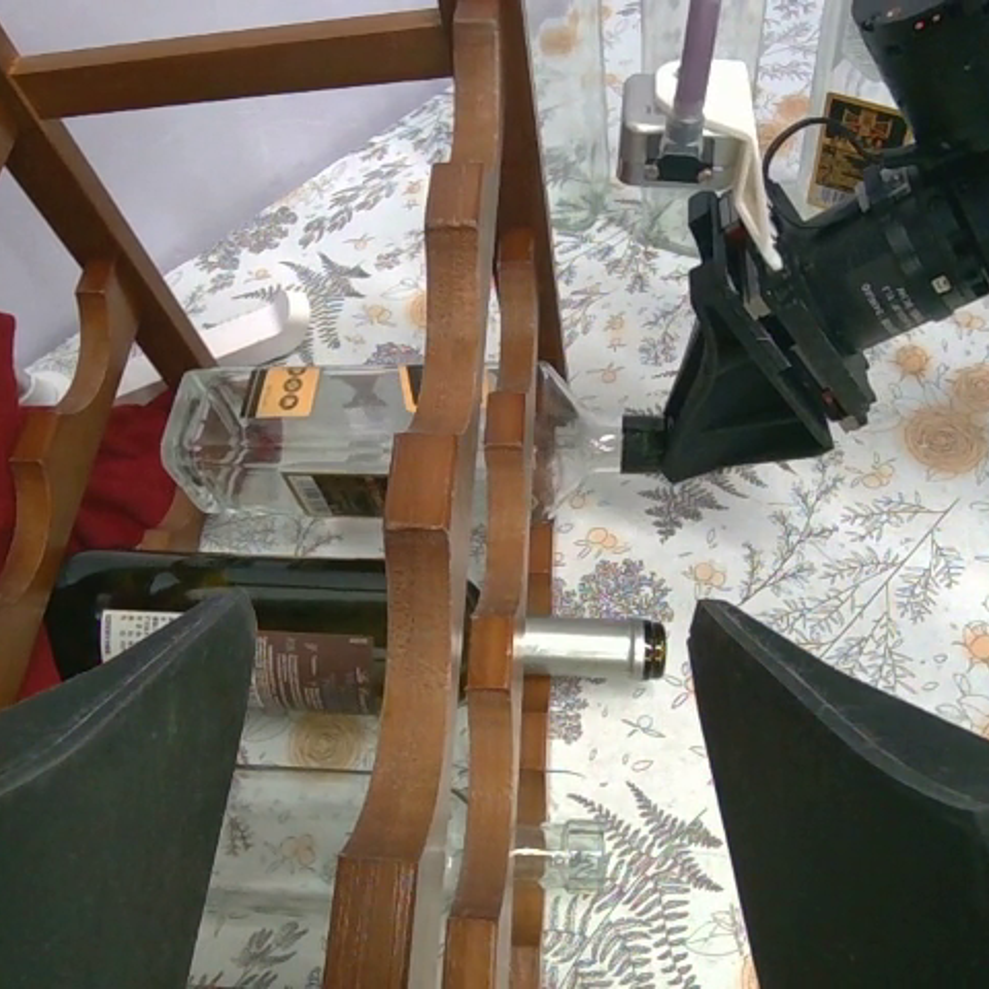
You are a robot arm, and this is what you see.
> Which side should I shove the wine bottle at column 122, row 592 from, left or right, so it slides out of the frame across the closer side edge?
a. left
b. right
b
> If this image were shown on a transparent display and viewed from its front, is the black cap at column 645, row 427 to the right or left of the wine bottle at column 122, row 592?
a. right
b. left
a
> A puck slides from the black cap at column 645, row 427 horizontally toward the left border of the image. Will it go over the image's central vertical line?
a. yes
b. no
a
